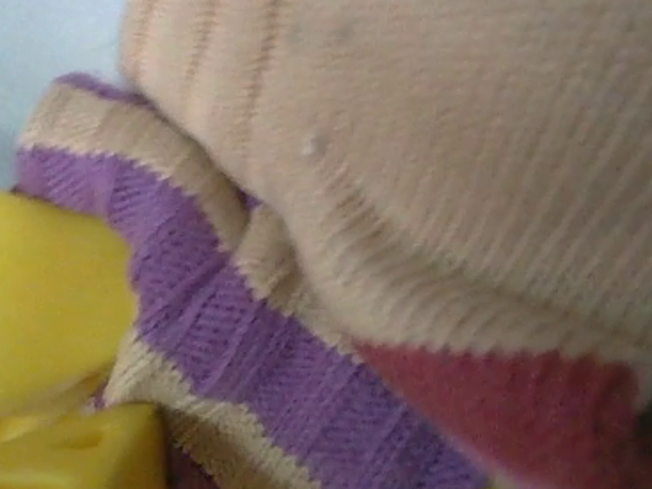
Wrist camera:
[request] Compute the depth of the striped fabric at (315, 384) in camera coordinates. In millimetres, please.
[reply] 86 millimetres
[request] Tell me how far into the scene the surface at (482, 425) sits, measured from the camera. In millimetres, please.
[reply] 64 millimetres
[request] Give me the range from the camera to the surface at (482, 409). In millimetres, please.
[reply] 64 millimetres
